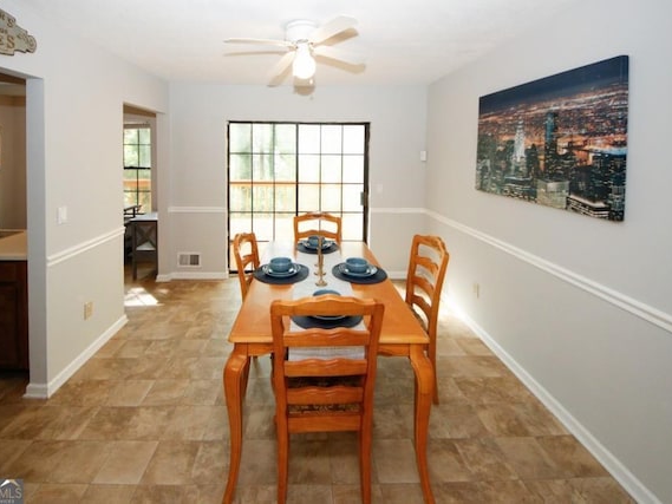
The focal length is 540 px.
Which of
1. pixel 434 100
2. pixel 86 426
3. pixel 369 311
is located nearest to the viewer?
pixel 369 311

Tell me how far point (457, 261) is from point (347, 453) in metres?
2.87

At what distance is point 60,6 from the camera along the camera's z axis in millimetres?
2991

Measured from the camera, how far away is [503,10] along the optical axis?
10.1ft

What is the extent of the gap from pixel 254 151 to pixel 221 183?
2.14ft

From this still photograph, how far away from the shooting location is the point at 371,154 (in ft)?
21.3

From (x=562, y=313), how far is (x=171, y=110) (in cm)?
485

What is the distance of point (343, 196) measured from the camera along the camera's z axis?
271 inches

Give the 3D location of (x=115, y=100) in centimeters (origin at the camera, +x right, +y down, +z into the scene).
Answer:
(-179, -122, 434)

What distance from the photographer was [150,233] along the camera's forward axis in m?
6.64

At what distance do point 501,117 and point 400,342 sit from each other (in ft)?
7.77

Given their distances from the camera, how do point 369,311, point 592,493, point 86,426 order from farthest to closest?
1. point 86,426
2. point 592,493
3. point 369,311

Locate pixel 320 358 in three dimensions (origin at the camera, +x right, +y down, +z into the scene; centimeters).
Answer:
(-6, 44, 224)

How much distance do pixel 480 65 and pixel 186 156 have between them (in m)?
3.47

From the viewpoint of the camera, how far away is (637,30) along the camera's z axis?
8.02 feet

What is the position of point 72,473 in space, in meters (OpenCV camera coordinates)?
(-1.22, 1.03, 2.49)

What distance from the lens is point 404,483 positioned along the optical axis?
96.9 inches

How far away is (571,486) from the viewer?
246 cm

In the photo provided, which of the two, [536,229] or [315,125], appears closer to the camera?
[536,229]

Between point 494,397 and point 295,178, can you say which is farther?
point 295,178

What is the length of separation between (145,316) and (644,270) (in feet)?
13.2

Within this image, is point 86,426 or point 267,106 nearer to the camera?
point 86,426

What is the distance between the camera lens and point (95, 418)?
3.03 metres
